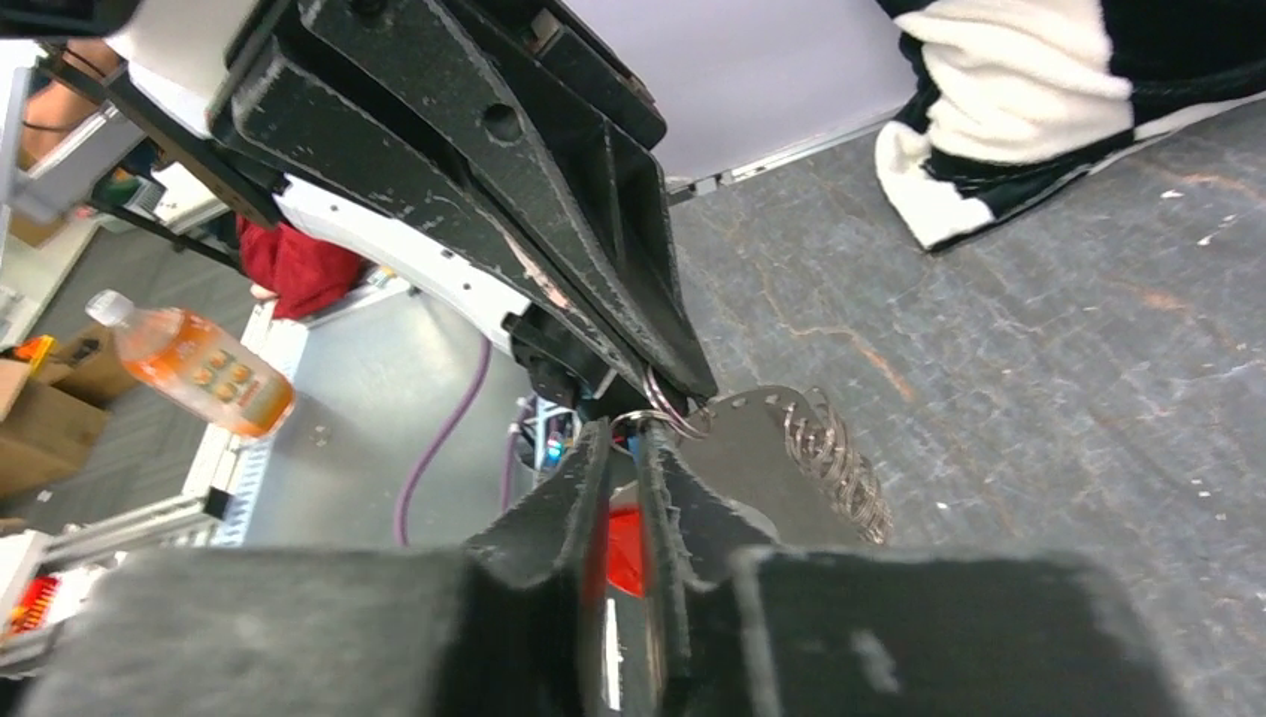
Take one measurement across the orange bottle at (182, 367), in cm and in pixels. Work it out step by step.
Physical span ≈ 8.0 cm
Opposite edges: (166, 394), (210, 323)
Span in pixels = √((210 − 166)² + (394 − 323)²) = 84 px
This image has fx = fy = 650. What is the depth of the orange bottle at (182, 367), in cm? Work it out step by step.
Depth = focal length × physical span / span in pixels = 650 × 8.0 / 84 = 61.9 cm
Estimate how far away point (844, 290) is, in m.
0.52
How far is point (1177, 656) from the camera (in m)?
0.32
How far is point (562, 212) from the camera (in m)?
0.15
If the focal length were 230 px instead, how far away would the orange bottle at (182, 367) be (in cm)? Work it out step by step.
Depth = focal length × physical span / span in pixels = 230 × 8.0 / 84 = 21.9 cm
